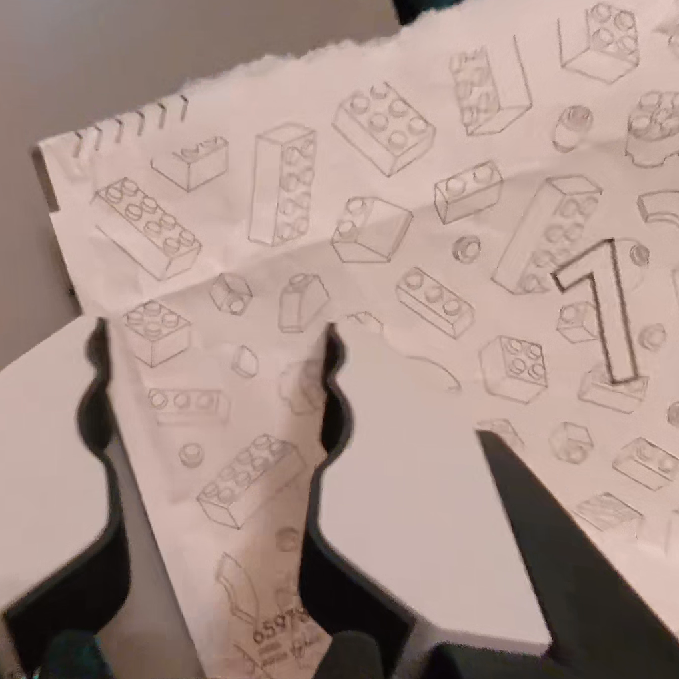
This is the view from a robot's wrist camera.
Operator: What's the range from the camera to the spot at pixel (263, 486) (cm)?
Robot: 13.8 centimeters
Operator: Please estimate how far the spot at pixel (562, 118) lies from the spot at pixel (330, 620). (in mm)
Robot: 124 millimeters
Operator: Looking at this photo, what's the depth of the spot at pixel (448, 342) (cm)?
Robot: 14.4 centimeters
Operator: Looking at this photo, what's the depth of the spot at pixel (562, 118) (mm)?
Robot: 143 millimeters
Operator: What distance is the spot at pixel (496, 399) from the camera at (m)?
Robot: 0.145 meters
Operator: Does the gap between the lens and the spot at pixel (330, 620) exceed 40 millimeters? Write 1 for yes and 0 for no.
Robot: 1
